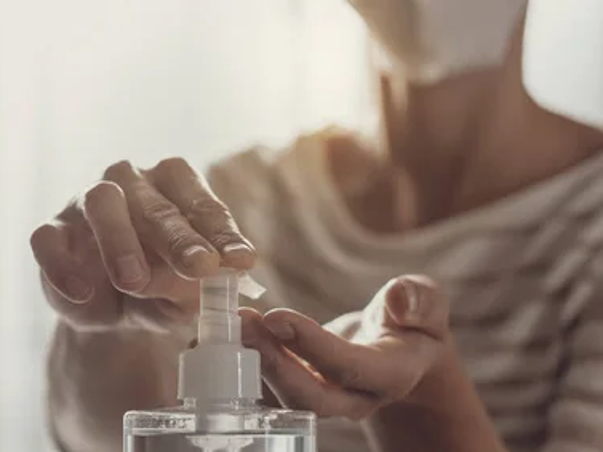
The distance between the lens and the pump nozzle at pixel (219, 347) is 678 mm.
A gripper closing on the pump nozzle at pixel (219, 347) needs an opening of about 30 mm.
